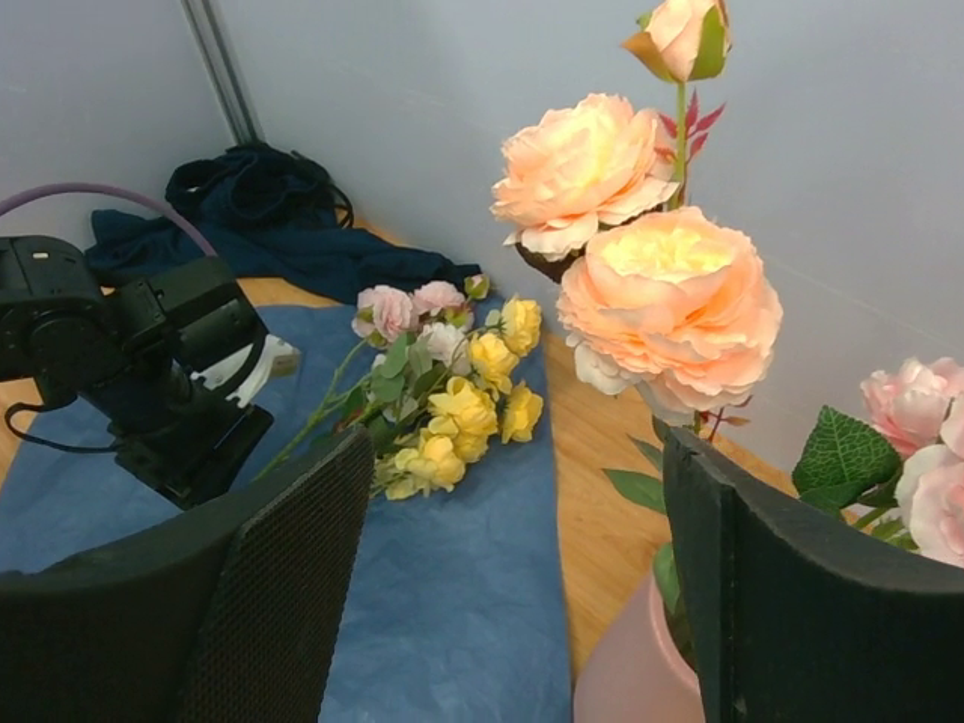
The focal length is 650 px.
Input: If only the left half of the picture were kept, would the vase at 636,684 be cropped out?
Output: yes
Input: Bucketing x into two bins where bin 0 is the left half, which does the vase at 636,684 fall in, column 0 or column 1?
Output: column 1
